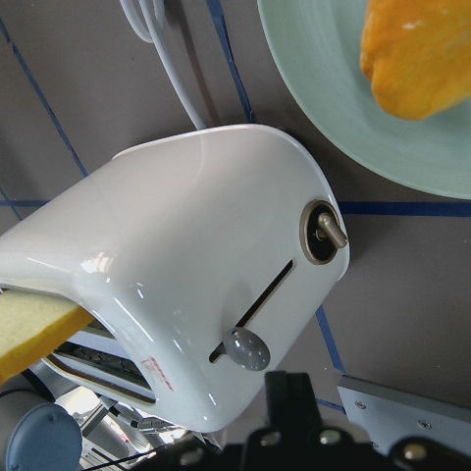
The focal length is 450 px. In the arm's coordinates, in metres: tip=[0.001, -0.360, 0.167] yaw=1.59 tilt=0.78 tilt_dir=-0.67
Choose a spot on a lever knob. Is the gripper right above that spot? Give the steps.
Lever knob: at (246, 347)
Where the gripper would land: (423, 180)
Offset right in the image: about -0.041 m
Offset up in the image: about -0.034 m
Image right, in the arm's axes = (cos(yaw), sin(yaw)) = (cos(1.59), sin(1.59)) = (-0.019, 1.000)
Image up, in the arm's axes = (-sin(yaw), cos(yaw)) = (-1.000, -0.019)
Move = offset right * image right + offset up * image up = -0.041 * (-0.019, 1.000) + (-0.034) * (-1.000, -0.019) = (0.035, -0.040) m
New position = tip + move = (0.001, -0.360) + (0.035, -0.040) = (0.036, -0.400) m
Length of the move = sqrt(0.035^2 + (-0.040)^2) = 0.053 m
Lined up (within 0.02 m)? 0.053 >= 0.02, so no
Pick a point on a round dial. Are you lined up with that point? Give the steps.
Round dial: at (325, 235)
Where the gripper would land: (423, 180)
Offset right in the image: about -0.046 m
Offset up in the image: about -0.036 m
Image right, in the arm's axes = (cos(yaw), sin(yaw)) = (cos(1.59), sin(1.59)) = (-0.019, 1.000)
Image up, in the arm's axes = (-sin(yaw), cos(yaw)) = (-1.000, -0.019)
Move = offset right * image right + offset up * image up = -0.046 * (-0.019, 1.000) + (-0.036) * (-1.000, -0.019) = (0.037, -0.045) m
New position = tip + move = (0.001, -0.360) + (0.037, -0.045) = (0.038, -0.405) m
Length of the move = sqrt(0.037^2 + (-0.045)^2) = 0.058 m
Lined up (within 0.02 m)? 0.058 >= 0.02, so no
